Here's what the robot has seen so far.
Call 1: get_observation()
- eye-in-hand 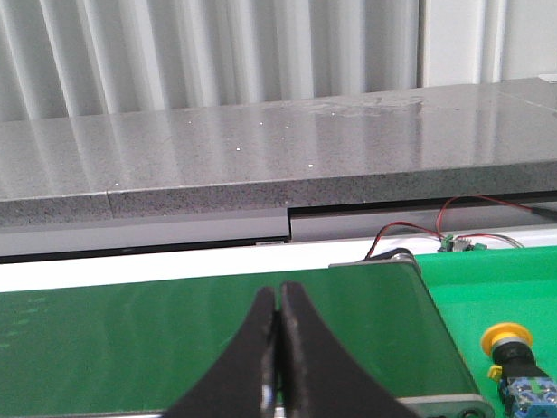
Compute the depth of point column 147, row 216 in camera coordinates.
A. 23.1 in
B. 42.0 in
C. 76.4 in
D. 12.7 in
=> A
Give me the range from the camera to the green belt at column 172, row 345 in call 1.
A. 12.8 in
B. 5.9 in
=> A
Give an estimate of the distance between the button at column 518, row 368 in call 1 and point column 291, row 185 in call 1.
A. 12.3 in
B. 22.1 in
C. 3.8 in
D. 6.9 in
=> A
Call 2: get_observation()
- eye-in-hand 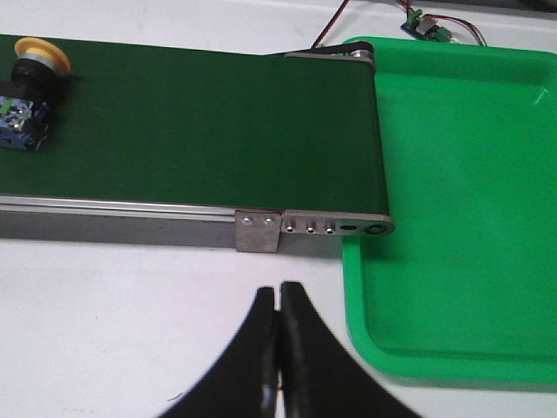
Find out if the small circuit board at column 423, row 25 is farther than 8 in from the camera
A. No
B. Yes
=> B
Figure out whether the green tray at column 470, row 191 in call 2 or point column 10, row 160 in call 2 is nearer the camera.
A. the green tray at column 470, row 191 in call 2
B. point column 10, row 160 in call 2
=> B
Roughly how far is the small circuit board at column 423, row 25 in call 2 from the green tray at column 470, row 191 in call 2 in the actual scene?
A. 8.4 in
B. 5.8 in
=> A
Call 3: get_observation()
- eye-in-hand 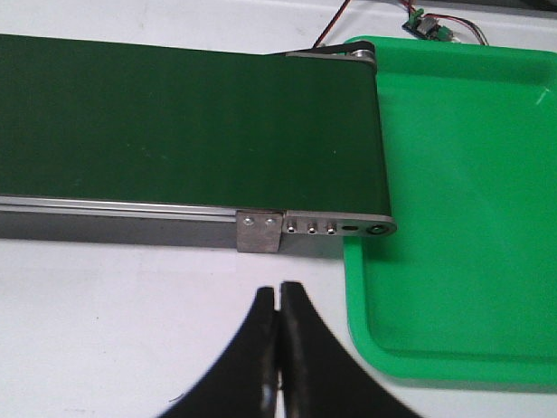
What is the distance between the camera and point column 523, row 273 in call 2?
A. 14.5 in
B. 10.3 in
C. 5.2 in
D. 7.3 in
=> A
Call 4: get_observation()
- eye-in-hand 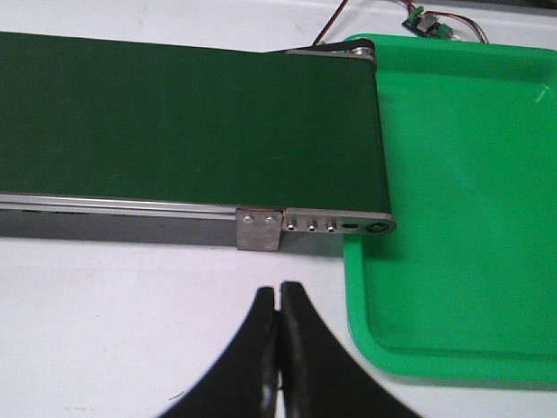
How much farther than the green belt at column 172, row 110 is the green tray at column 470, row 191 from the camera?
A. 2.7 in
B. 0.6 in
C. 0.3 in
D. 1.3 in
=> A
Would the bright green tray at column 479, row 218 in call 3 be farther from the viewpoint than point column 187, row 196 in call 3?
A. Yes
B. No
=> A
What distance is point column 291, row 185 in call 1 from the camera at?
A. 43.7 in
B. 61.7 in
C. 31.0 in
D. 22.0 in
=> D
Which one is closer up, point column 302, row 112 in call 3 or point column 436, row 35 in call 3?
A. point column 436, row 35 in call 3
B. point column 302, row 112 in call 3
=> B
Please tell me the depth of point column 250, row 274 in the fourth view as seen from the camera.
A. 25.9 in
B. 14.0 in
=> B
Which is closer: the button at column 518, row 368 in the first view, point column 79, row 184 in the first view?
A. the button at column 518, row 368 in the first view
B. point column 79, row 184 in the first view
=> A
